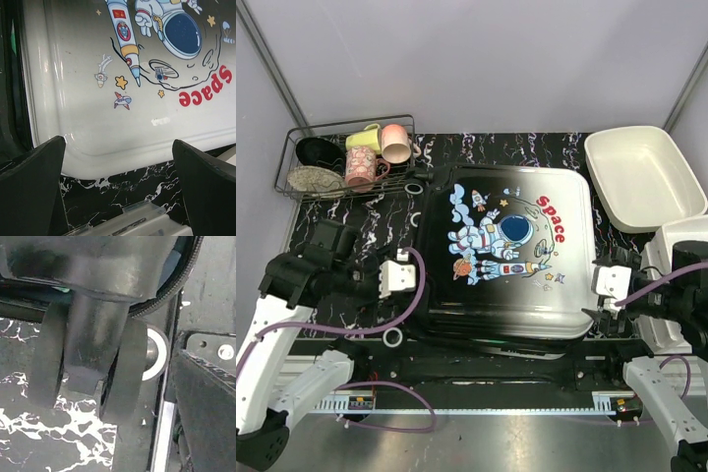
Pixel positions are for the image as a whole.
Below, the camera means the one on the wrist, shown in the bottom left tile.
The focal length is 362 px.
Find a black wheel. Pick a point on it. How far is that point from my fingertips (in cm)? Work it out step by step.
Where the fingertips would meet: at (66, 359), depth ≈ 14.9 cm
Black wheel: at (123, 374), depth ≈ 16.6 cm
Ahead = object depth - fingertip depth = 16.6 - 14.9 = 1.7 cm
Right of the fingertips ≈ 2.6 cm
Down from the fingertips ≈ 0.9 cm
Total distance = √(ahead² + right² + down²) = √(1.7² + 2.6² + 0.9²) = 3.2 cm
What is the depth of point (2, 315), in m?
0.235
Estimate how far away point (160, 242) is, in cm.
13.9
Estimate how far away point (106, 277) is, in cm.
14.2
